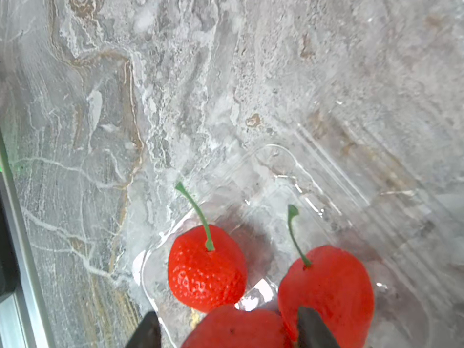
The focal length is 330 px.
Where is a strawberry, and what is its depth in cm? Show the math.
Pixel: (207, 272)
Edge pixels: (173, 245), (241, 252)
Size in pixels = √((241 − 173)² + (252 − 245)²) = 68 px
True size ≈ 3.2 cm
Distance from the camera = focal length × true size / size in pixels = 330 × 3.2 / 68 = 15.5 cm
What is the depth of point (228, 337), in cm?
8.0
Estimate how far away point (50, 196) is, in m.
0.234
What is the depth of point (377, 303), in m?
0.149
